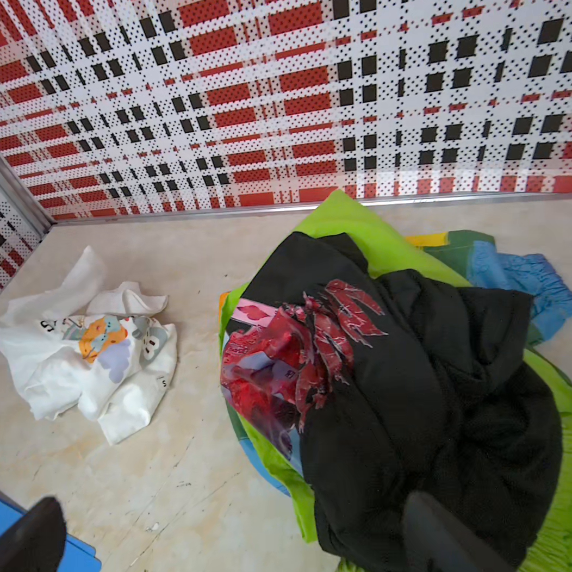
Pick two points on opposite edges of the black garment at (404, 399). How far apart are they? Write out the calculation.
Physical size ≈ 15.6 cm
Opposite edges: (305, 423), (532, 370)
Size in pixels = √((532 - 305)² + (423 - 370)²) = 233 px
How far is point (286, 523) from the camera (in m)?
0.337
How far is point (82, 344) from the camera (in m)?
0.450
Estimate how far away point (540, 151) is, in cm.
48.5
